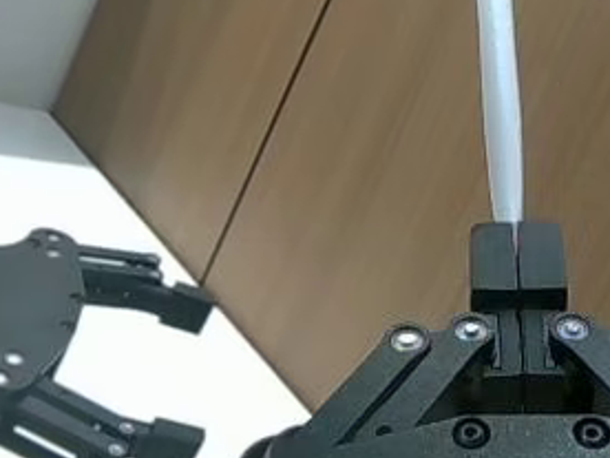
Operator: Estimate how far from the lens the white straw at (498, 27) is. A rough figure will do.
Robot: 0.19 meters
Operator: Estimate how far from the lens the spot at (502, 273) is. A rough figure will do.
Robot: 0.16 meters
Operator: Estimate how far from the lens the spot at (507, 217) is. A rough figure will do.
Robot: 0.17 meters
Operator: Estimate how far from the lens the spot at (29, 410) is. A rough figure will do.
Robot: 0.31 meters
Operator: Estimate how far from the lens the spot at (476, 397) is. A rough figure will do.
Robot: 0.15 meters
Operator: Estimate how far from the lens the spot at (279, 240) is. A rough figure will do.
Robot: 0.70 meters
